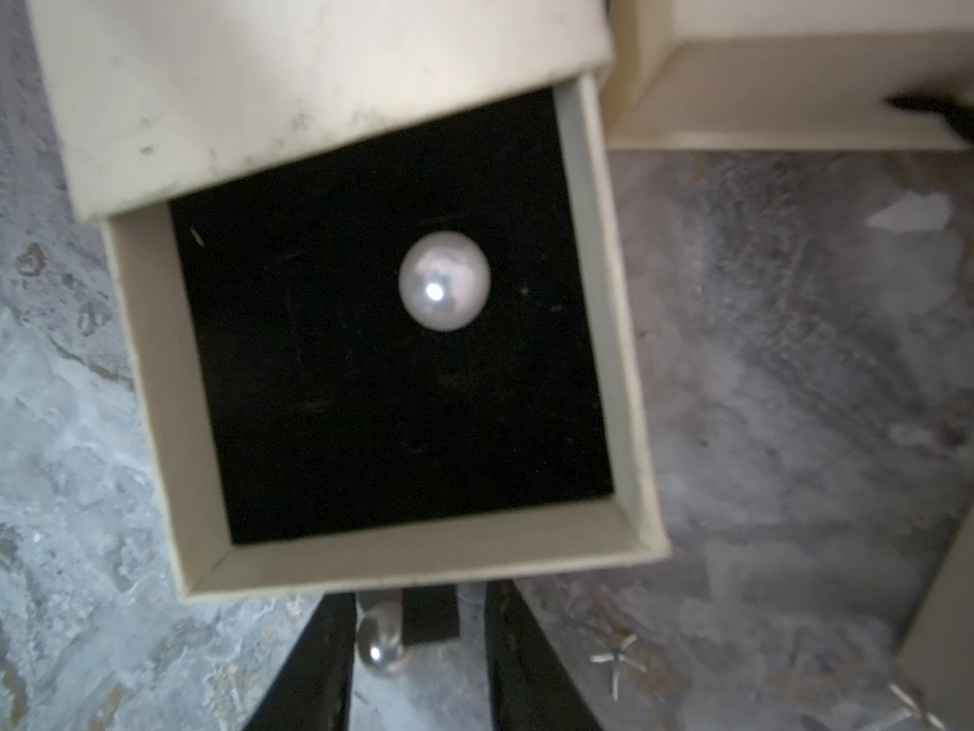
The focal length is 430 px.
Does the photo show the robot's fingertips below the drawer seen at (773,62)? Yes.
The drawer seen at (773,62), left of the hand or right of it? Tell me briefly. Right, that's it.
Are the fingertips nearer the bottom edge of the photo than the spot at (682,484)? Yes.
